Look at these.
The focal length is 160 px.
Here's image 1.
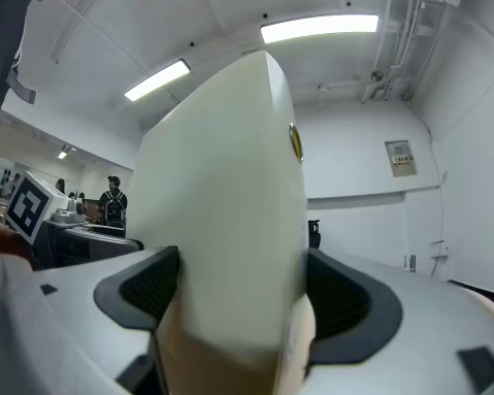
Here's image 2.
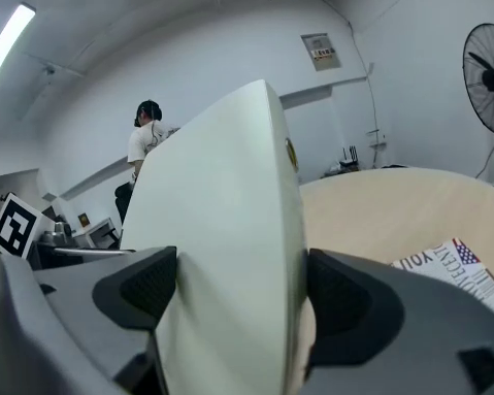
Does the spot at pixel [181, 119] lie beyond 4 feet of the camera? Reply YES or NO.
YES
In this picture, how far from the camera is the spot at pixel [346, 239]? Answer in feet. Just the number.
1.2
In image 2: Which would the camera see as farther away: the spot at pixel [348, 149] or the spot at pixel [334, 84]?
spot at pixel [348, 149]
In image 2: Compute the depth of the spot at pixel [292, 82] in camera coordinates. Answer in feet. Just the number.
4.9
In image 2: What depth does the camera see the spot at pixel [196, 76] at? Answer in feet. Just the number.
4.6
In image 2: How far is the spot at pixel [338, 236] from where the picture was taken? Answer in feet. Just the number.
1.2
